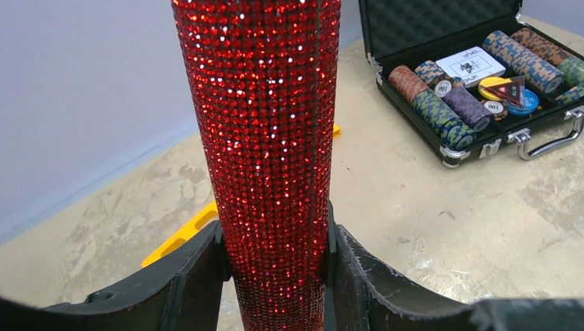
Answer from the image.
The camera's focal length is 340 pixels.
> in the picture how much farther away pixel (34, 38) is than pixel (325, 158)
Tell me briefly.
Around 12 inches, I think.
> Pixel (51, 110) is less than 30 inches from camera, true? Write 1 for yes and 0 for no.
1
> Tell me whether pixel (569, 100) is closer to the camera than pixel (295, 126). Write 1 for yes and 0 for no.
0
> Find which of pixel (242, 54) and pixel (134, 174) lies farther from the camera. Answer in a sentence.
I think pixel (134, 174).
